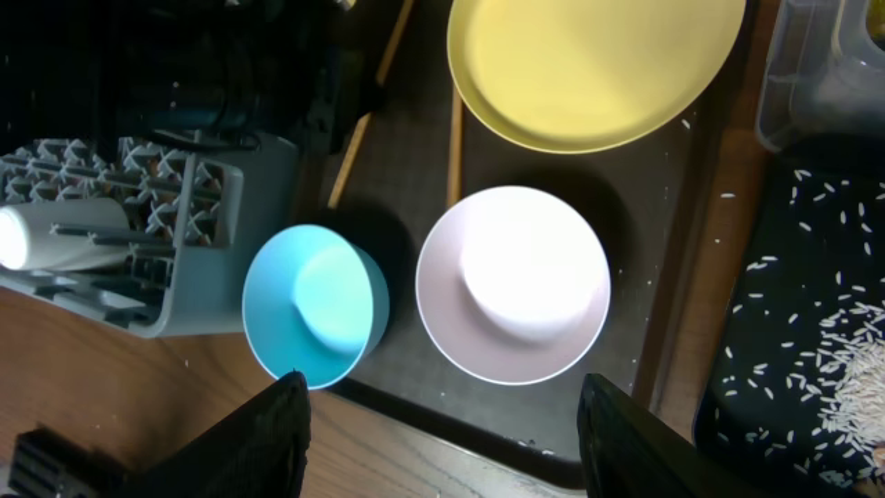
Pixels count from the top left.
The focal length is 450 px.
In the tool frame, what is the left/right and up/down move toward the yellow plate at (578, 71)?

9.4 cm to the right; 5.4 cm up

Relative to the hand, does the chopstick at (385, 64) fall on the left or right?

left

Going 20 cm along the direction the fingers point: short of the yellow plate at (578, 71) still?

yes

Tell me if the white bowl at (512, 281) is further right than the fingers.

yes

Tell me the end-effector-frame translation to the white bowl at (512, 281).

5.0 cm to the right; 7.9 cm down; 20.1 cm forward

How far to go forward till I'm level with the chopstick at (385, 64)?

32.6 cm

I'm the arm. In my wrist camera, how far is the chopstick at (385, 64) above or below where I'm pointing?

5.5 cm up

